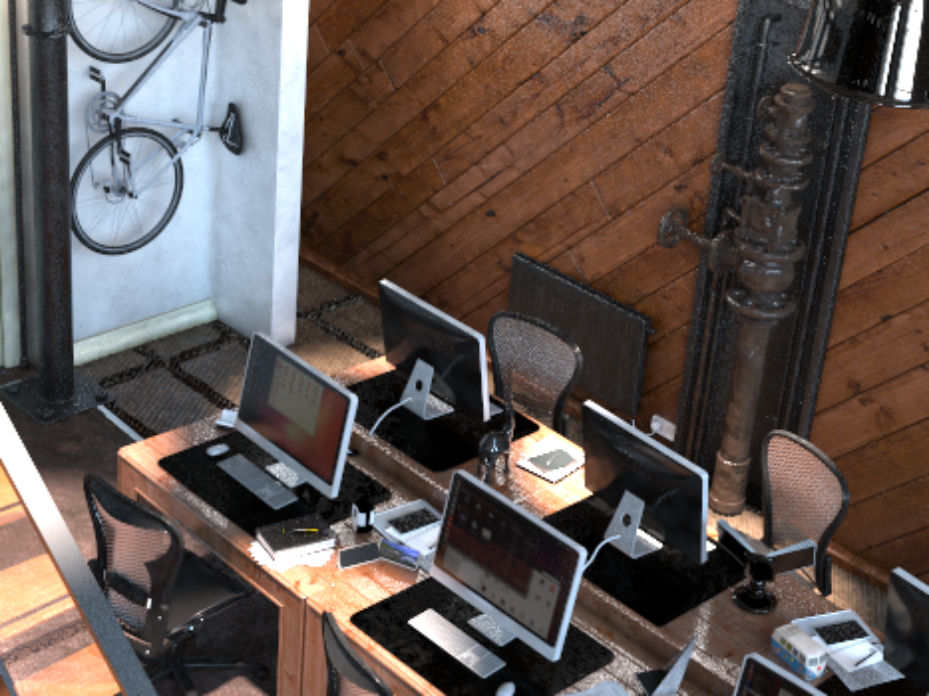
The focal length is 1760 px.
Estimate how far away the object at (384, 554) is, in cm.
731.3
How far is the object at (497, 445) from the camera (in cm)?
798.4
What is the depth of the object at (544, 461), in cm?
817.2
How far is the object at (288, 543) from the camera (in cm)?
733.7
